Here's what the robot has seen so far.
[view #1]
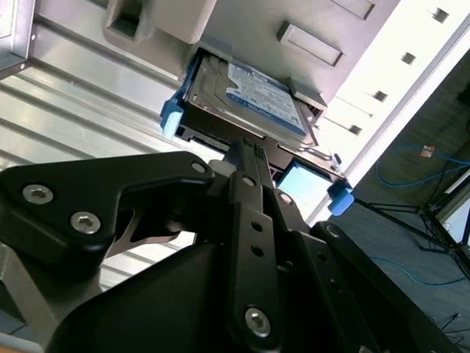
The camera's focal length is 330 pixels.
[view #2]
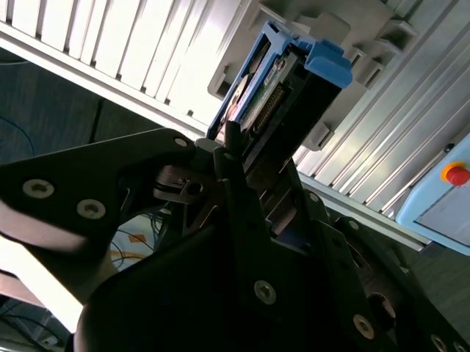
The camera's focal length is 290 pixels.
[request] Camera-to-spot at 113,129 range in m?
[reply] Maybe 1.366m.
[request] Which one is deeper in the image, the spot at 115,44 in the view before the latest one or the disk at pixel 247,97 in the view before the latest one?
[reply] Farther: the spot at 115,44 in the view before the latest one
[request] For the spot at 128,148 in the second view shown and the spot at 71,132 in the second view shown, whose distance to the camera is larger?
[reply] I think the spot at 71,132 in the second view shown.
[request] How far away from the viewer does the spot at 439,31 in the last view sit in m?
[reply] Somewhere near 0.389m.
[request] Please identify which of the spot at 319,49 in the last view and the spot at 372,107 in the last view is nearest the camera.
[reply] The spot at 319,49 in the last view.
